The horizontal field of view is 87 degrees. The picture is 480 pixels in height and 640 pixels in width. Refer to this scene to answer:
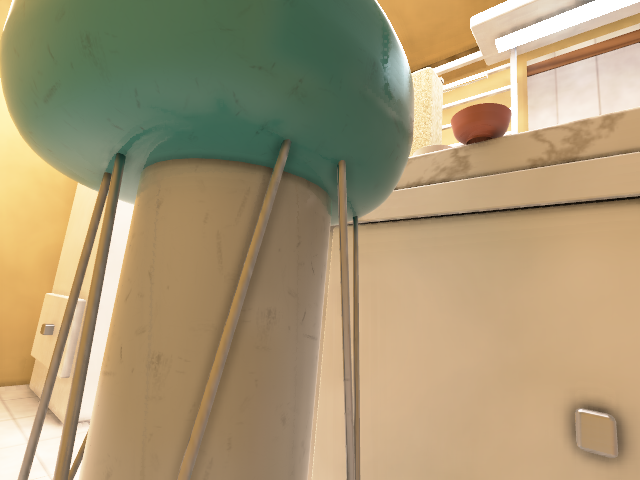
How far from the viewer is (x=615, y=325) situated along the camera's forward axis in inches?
17.28

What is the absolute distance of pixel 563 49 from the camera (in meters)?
2.093

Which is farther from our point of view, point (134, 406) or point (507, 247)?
point (507, 247)

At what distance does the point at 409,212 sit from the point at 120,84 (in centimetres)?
54.0

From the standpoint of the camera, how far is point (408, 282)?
634 mm

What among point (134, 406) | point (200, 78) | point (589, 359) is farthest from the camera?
point (589, 359)

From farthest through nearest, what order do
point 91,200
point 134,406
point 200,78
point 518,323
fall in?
1. point 91,200
2. point 518,323
3. point 134,406
4. point 200,78

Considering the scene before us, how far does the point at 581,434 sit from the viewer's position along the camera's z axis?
0.422 metres

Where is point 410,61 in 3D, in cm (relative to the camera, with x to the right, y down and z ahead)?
(73.0, -143.9, 270.1)

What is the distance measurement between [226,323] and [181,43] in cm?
14.9

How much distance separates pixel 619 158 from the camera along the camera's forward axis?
459 mm

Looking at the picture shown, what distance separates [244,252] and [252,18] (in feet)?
0.443

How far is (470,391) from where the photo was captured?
0.530 m

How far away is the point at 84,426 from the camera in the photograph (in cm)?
142.1

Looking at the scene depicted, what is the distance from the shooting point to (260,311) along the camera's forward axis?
0.731 ft

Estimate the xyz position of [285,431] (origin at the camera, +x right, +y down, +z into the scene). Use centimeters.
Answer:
(-2.3, 13.0, 22.8)

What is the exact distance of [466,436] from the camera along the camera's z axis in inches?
20.52

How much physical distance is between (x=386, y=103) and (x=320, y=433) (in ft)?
2.193

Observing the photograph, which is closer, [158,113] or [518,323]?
[158,113]

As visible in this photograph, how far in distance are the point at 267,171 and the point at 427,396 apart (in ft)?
1.667

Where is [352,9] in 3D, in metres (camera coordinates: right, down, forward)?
(0.021, -0.145, 0.211)

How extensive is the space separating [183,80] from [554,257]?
0.537 metres
